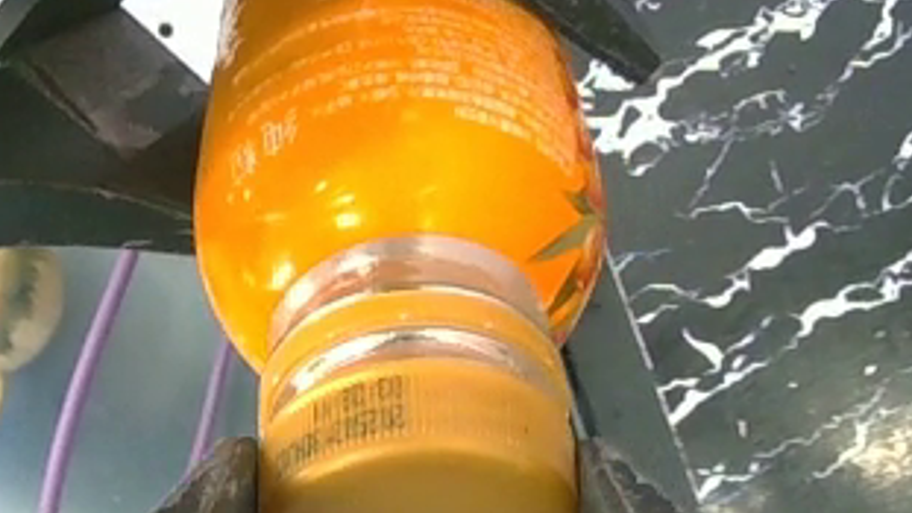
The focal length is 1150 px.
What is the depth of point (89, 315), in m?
0.67
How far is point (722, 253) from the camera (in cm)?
49.5
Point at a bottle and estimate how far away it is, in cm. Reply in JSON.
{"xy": [403, 244], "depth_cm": 15.2}
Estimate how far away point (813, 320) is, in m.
0.47
